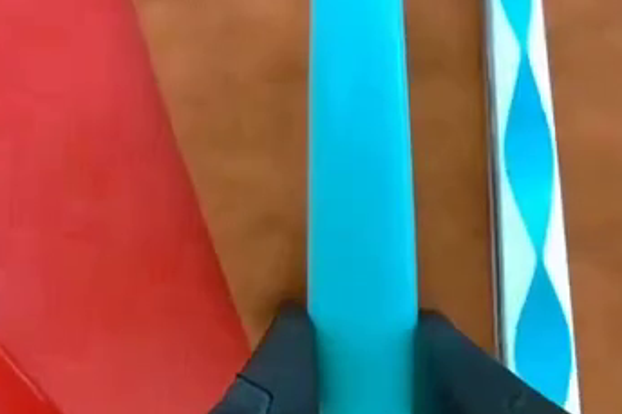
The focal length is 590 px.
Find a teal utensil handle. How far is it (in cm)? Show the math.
Location: (362, 219)
Opposite edges: (310, 200), (411, 200)
Size in pixels = 411 - 310 = 101 px
Actual size ~ 1.7 cm
Depth = focal length * actual size / size in pixels = 590 * 1.7 / 101 = 9.9 cm
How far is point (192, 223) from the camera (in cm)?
10.7
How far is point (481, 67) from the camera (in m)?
0.10
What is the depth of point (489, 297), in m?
0.11
